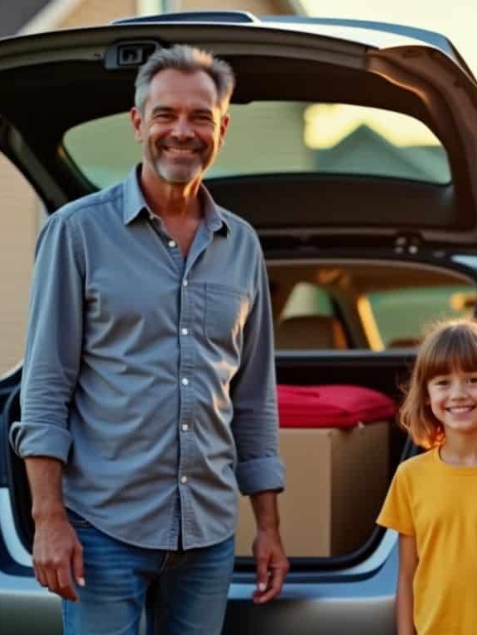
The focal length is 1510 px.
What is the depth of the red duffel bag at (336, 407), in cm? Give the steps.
Edges: (277, 407), (397, 407)
Real size ≈ 35.6 cm
Size in pixels = 397 − 277 = 120 px
Distance from the camera = focal length × real size ÷ size in pixels = 1510 × 35.6 ÷ 120 = 448.0 cm
